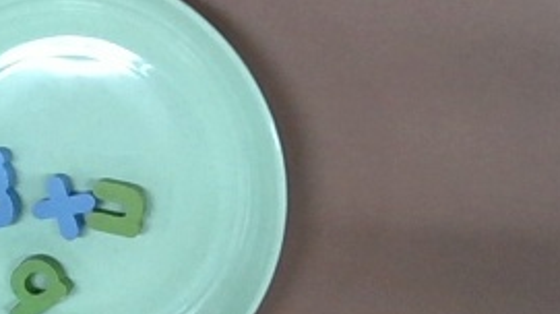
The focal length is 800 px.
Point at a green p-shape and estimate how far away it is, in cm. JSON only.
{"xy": [42, 290], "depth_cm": 37.6}
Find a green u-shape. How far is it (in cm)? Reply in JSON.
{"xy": [122, 209], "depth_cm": 36.7}
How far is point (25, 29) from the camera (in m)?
0.358
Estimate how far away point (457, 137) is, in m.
0.349
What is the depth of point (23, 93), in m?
0.365
